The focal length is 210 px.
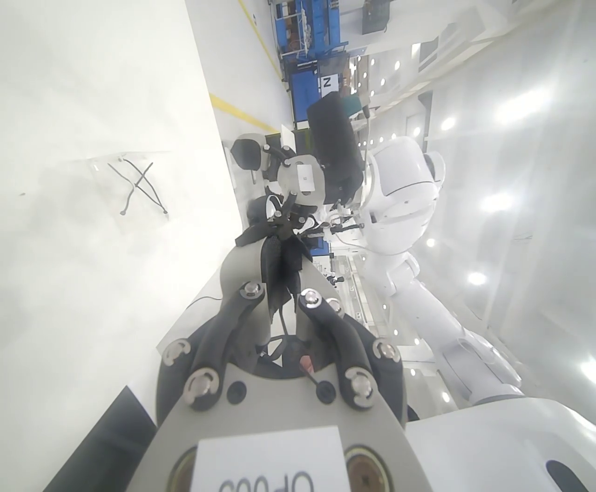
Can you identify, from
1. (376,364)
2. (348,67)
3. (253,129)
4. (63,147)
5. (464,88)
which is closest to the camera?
(376,364)

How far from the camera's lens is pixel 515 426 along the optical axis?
31.1 centimetres

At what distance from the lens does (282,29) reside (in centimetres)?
452.0

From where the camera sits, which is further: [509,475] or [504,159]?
[504,159]

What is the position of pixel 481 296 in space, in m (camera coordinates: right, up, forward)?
(3.909, -1.036, 4.173)

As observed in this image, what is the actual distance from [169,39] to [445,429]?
2.702ft

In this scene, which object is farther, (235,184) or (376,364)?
(235,184)

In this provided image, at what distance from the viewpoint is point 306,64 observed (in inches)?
189.96

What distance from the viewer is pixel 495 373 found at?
427 mm

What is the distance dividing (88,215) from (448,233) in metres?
5.809

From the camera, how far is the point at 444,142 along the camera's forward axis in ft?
14.570

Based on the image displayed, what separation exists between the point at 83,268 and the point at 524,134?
524.5 cm

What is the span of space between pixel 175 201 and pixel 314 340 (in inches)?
14.50

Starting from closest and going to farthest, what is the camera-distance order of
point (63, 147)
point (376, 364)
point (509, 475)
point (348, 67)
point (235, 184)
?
point (376, 364), point (63, 147), point (509, 475), point (235, 184), point (348, 67)

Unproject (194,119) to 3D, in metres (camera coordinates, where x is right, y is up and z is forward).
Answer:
(-0.197, 0.269, 0.446)

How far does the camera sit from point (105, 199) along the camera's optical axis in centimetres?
25.0

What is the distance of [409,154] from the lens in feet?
0.933

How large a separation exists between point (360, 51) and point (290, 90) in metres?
1.707

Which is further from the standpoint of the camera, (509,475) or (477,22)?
(477,22)

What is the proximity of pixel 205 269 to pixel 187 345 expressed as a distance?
1.267 feet

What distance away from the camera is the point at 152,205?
31.8cm

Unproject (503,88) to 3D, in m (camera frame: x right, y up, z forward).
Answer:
(3.587, 2.587, 3.440)

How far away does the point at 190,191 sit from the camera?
41.0 centimetres
